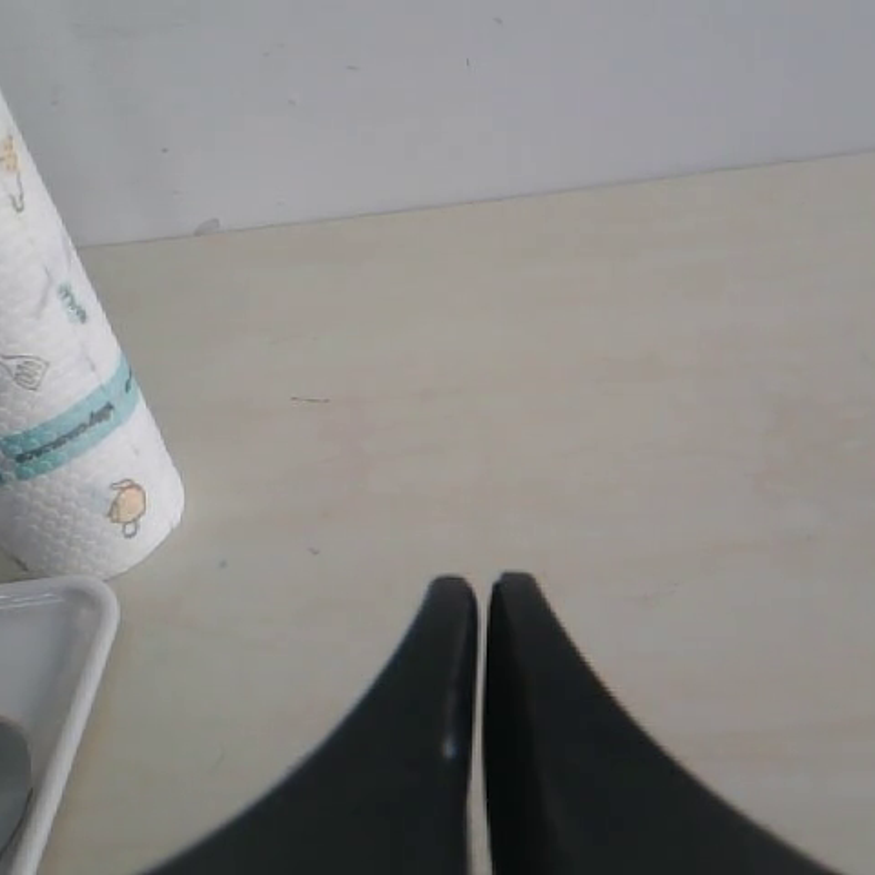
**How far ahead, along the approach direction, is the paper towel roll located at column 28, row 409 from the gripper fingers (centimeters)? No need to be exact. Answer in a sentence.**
The forward distance from the fingertips along the gripper's pointing direction to the paper towel roll located at column 28, row 409 is 22 centimeters.

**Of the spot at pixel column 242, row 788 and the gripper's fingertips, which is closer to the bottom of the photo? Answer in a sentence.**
The spot at pixel column 242, row 788 is closer to the bottom edge than the gripper's fingertips.

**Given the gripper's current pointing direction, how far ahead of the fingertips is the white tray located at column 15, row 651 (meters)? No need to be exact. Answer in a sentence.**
Only counting the approach direction, the white tray located at column 15, row 651 is forward of the fingertip plane by 0.21 meters.

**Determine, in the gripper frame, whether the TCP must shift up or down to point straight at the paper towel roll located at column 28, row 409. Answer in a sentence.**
For pointing at the paper towel roll located at column 28, row 409, the required vertical shift in the tool frame is down.

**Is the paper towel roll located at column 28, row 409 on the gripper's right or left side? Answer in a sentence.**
To grasp the paper towel roll located at column 28, row 409, the jaws have to slide left.

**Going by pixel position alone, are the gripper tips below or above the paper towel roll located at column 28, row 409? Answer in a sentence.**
The gripper tips appear below the paper towel roll located at column 28, row 409 in the shot.

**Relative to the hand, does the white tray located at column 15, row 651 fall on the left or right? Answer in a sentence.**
The white tray located at column 15, row 651 lies to the gripper's left.

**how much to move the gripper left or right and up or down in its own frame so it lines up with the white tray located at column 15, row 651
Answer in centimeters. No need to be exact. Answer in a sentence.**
The alignment correction needed for the white tray located at column 15, row 651 in the gripper's frame is 19 centimeters to the left and 15 centimeters down.

